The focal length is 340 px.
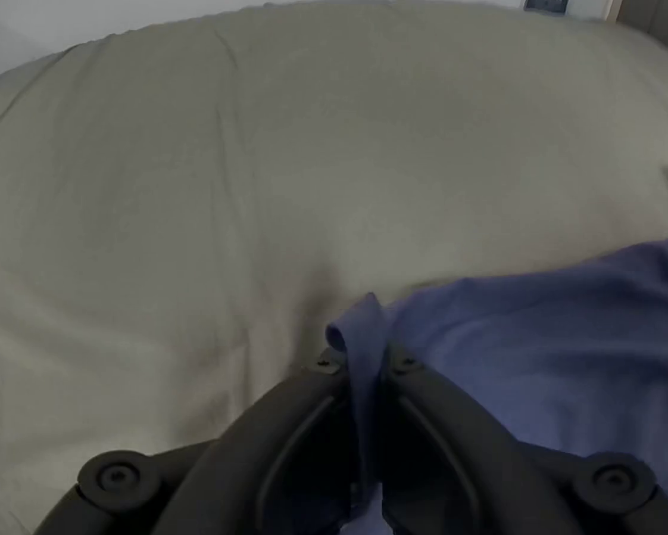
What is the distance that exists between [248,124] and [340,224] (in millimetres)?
154

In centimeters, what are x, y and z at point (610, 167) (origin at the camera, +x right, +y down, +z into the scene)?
(29.3, -9.2, 26.7)

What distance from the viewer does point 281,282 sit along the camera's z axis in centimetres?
21.4

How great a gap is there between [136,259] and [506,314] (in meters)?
0.255

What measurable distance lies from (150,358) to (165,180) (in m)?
0.154

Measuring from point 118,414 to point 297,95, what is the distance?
331mm

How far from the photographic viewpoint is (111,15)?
569 mm

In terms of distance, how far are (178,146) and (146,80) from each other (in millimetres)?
198

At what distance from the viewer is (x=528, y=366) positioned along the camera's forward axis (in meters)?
0.179

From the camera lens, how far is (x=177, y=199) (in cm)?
25.3

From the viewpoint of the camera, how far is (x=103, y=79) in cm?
39.3

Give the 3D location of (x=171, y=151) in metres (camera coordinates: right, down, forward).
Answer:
(-0.157, -0.102, 0.285)

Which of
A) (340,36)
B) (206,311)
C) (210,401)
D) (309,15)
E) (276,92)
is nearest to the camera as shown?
(210,401)

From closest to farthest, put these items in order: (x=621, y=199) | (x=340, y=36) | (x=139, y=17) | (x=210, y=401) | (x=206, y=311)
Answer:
(x=210, y=401), (x=206, y=311), (x=621, y=199), (x=340, y=36), (x=139, y=17)

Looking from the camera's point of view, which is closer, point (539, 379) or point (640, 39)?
point (539, 379)

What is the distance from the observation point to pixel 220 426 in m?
0.169

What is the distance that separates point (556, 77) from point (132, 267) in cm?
57.0

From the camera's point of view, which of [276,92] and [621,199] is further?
[276,92]

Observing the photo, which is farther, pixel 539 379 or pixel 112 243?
pixel 112 243

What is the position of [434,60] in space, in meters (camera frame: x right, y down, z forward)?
(0.135, -0.278, 0.384)

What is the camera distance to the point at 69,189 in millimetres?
263

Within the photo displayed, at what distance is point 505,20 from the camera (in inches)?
20.87

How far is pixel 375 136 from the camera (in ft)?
0.952
